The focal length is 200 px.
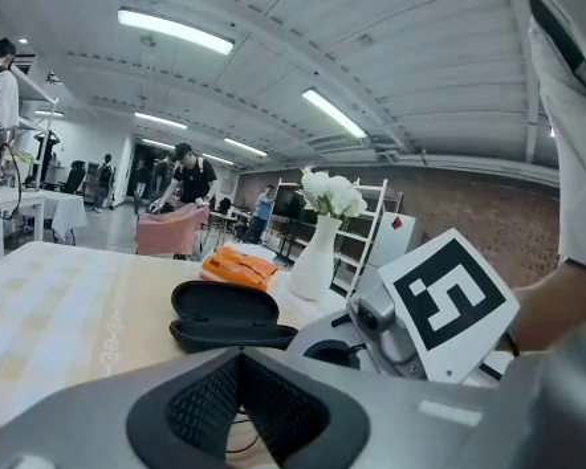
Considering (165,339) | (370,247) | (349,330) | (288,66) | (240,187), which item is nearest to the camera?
(349,330)

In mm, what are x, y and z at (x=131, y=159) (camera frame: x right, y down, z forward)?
(-4640, -2401, 4575)

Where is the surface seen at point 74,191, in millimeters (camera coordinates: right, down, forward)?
(-3505, -833, 2058)

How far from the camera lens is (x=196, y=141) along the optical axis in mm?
4802

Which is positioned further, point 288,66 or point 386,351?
point 288,66

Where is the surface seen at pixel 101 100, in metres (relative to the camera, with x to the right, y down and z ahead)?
(-4.420, -3.568, 3.012)

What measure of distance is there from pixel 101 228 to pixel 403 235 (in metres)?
5.244

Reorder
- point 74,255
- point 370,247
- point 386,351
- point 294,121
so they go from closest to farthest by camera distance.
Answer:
1. point 386,351
2. point 74,255
3. point 370,247
4. point 294,121

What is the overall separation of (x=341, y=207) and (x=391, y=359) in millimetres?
346

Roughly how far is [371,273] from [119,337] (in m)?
3.499

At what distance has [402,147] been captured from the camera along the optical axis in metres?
3.490

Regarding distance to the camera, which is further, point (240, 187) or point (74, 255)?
point (240, 187)

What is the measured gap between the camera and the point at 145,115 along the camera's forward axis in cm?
348.1

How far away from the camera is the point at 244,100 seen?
3.474 meters

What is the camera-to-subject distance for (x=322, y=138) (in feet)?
14.624

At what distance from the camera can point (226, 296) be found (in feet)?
0.968

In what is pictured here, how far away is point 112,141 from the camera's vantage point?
392.4 centimetres

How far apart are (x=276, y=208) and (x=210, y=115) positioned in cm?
281.5

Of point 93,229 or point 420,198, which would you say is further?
point 420,198

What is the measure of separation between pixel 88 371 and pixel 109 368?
0.070 feet

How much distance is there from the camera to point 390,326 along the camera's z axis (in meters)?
0.130

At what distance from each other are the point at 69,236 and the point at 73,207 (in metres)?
0.836

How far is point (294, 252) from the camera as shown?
506.5 centimetres
